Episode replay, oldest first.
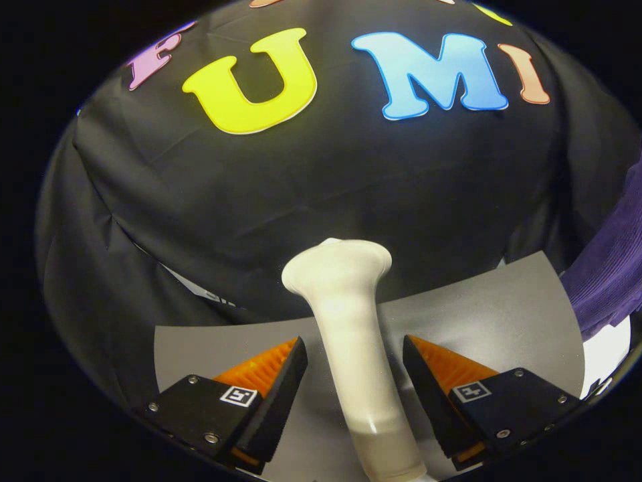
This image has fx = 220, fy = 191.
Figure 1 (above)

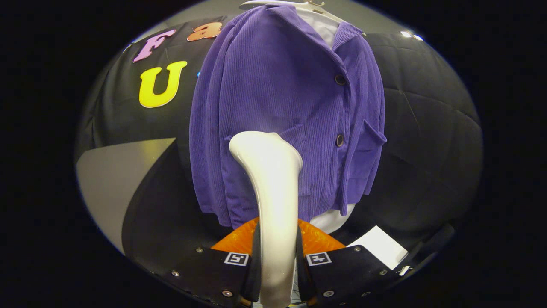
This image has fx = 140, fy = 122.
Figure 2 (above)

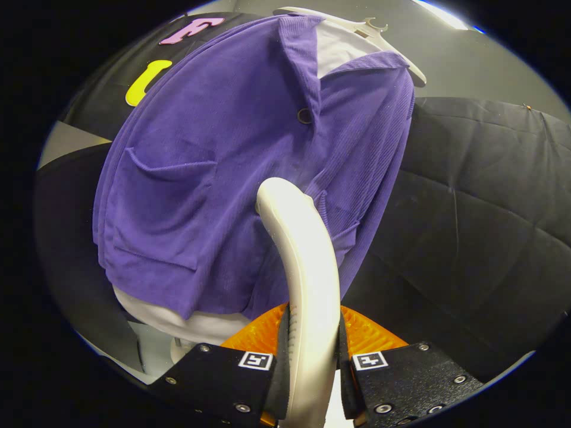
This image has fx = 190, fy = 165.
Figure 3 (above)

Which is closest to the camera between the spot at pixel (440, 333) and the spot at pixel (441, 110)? The spot at pixel (440, 333)
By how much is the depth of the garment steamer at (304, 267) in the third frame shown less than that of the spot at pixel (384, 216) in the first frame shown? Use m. 0.496 meters
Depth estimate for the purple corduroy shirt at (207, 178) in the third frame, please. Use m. Approximately 0.204 meters
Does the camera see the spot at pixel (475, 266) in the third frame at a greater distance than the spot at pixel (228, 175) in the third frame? Yep
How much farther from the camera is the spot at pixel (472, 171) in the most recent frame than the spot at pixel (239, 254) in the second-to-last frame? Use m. 0.356 meters
